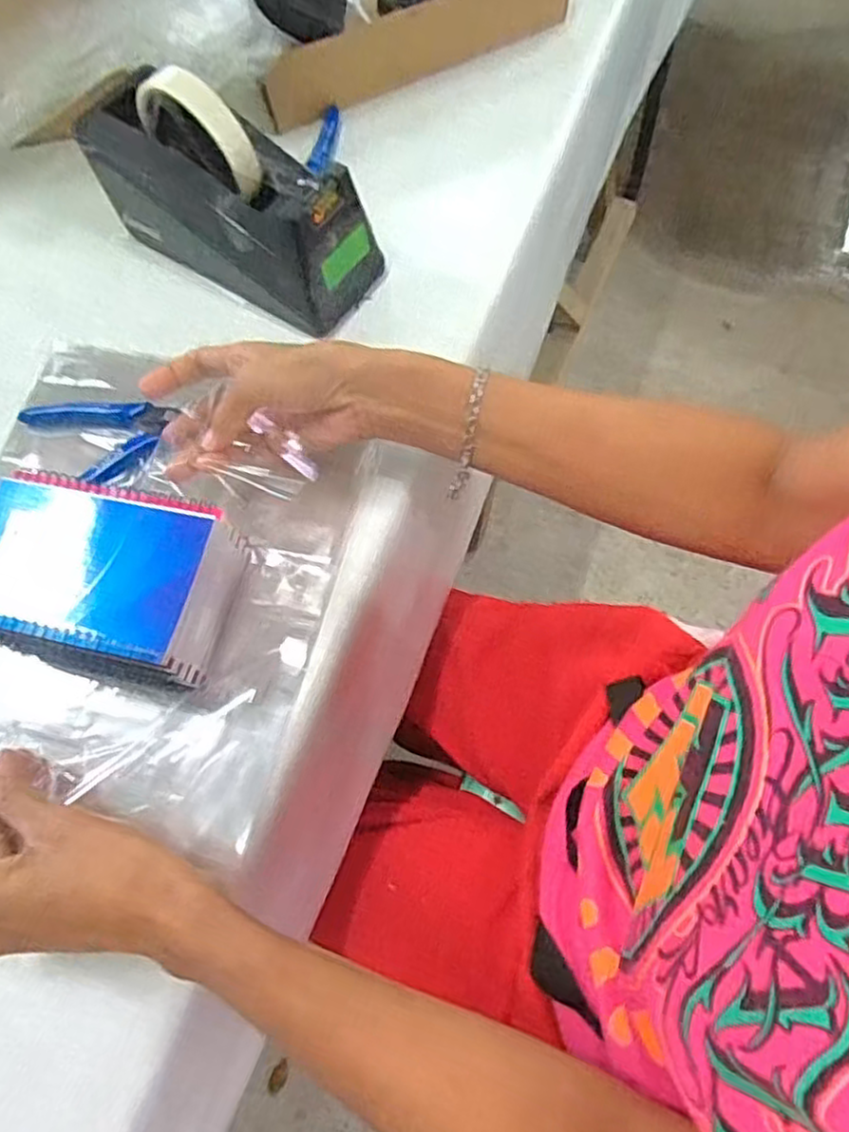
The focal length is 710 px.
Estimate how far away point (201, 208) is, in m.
0.446
